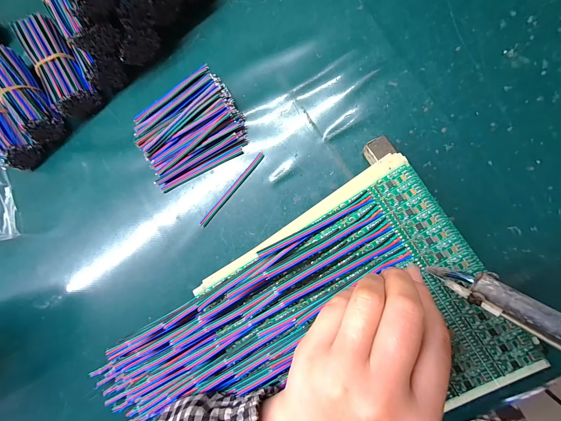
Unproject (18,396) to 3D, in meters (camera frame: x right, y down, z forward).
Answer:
(-0.312, 0.221, 0.308)

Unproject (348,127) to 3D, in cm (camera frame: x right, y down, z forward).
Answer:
(6.4, -7.7, 24.0)

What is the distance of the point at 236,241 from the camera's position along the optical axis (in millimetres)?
259

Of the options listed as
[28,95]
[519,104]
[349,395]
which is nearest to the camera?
[349,395]

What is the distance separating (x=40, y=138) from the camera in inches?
10.96

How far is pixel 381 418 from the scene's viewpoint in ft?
0.374

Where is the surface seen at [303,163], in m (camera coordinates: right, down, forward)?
(0.022, -0.045, 0.248)

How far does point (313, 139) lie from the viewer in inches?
9.68

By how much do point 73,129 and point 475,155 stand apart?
1.364 feet

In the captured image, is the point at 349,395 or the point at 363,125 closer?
the point at 349,395

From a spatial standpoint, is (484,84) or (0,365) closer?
(484,84)

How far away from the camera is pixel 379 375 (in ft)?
0.390

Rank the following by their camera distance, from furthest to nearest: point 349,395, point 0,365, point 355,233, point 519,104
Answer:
point 0,365 → point 519,104 → point 355,233 → point 349,395

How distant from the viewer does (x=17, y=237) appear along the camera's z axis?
0.305 metres

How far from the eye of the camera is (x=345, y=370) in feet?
0.406

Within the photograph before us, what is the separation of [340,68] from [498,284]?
212 millimetres

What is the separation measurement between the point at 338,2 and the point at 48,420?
1.773 ft

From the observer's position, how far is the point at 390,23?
234mm

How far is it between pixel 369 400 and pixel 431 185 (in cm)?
18.2

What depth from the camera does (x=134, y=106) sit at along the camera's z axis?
280mm

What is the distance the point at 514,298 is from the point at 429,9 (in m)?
0.246

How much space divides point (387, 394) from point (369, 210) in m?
0.112
